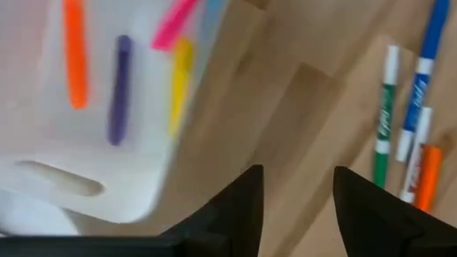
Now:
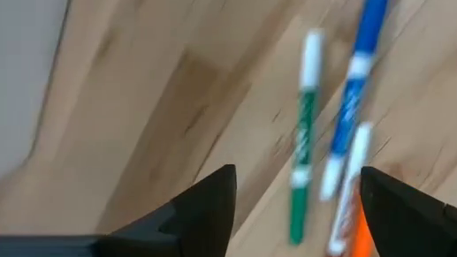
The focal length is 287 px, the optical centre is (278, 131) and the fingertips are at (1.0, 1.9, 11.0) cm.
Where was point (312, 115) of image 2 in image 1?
[391, 104]
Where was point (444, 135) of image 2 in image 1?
out of view
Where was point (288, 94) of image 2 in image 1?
[372, 90]
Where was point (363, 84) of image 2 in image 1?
[426, 79]
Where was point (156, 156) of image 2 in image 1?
[275, 140]
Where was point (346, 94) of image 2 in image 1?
[413, 87]
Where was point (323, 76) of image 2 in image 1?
[398, 76]
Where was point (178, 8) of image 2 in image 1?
[297, 35]
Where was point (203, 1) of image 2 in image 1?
[315, 30]
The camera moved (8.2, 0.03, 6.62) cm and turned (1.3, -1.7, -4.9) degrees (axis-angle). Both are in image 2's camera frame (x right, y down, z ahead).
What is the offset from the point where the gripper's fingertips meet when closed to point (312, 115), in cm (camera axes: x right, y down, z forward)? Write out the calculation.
Same point in image 1: (391, 104)
Lens distortion: small
Corrected for the turn = (391, 104) rotated by (-1.3, 1.7, 4.9) degrees = (402, 120)
Shift in x = 402 - 312 = 90 px
Pixels from centre = 402 - 278 = 124 px
Depth = (focal length × move right - pixels from centre × move ahead) / shift = (287 × 8.2 - 124 × 6.62) / 90 = (2353.4 - 820.88) / 90 = 1532.52 / 90 = 17.0 cm
Right of the camera = (x - centre x) × depth / focal length = (312 - 278) × 17.0 / 287 = 2.0 cm
Down from the camera = (y - centre y) × depth / focal length = (115 - 131) × 17.0 / 287 = -0.9 cm
From the fingertips = (right, down, depth) - fingertips = (2.0, -0.9, 17.0) - (1.0, 1.9, 11.0) = (1.0, -2.8, 6.0) cm
If I closed now, would that point be between the fingertips? no
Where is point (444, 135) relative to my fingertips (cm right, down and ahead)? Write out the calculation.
Same point in image 1: out of view, so can't triangulate
Estimated depth ≈ 17.6 cm
Right of the camera = (x - centre x) × depth / focal length = (444 - 278) × 17.6 / 287 = 10.2 cm
Down from the camera = (y - centre y) × depth / focal length = (135 - 131) × 17.6 / 287 = 0.2 cm
From the fingertips = (right, down, depth) - fingertips = (10.2, 0.2, 17.6) - (1.0, 1.9, 11.0) = (9.2, -1.7, 6.6) cm
If I closed now, would that point be between the fingertips? no
